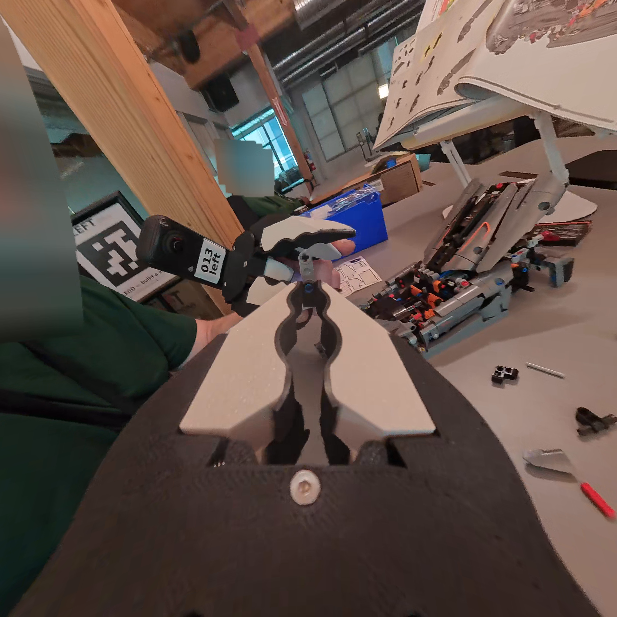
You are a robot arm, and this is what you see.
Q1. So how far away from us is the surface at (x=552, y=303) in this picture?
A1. Somewhere near 26.1 cm.

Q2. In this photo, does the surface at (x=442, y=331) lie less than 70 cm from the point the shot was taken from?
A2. yes

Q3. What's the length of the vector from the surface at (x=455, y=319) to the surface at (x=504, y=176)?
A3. Approximately 54.2 cm.

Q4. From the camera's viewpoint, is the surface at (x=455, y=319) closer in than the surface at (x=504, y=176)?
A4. yes

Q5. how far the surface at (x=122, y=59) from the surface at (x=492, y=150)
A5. The distance is about 450.8 cm.

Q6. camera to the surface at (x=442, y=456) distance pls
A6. Around 5.8 cm.

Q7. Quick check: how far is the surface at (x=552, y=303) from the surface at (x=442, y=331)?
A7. Approximately 11.1 cm.

